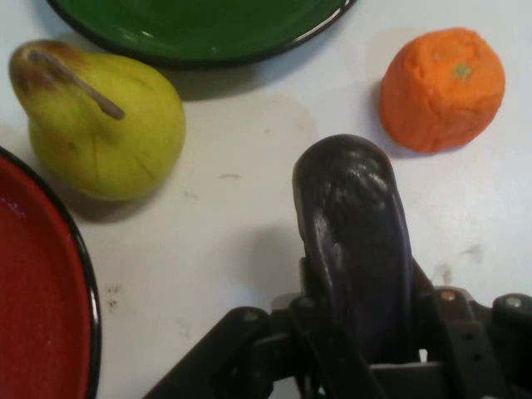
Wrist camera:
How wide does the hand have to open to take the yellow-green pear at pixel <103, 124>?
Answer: 76 mm
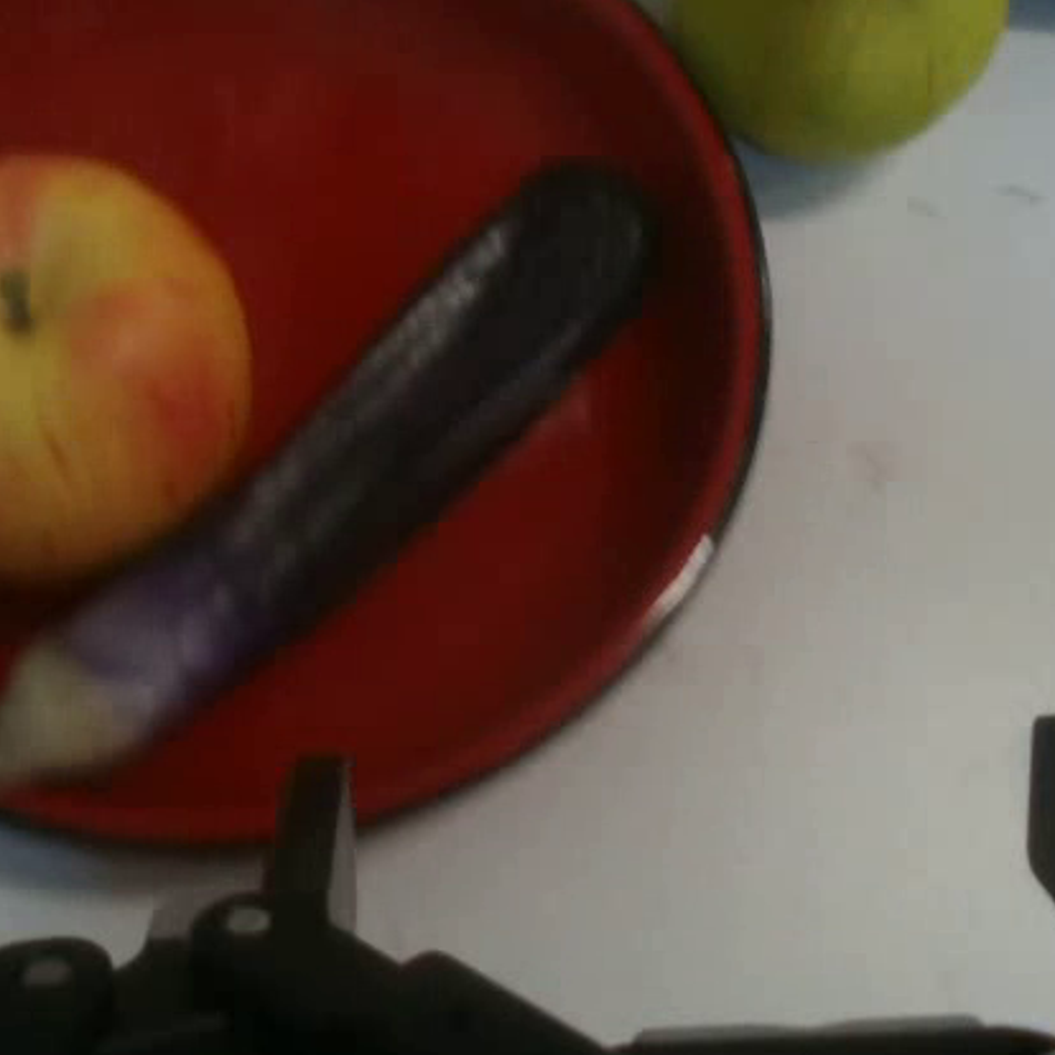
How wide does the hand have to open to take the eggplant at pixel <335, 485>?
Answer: 32 mm
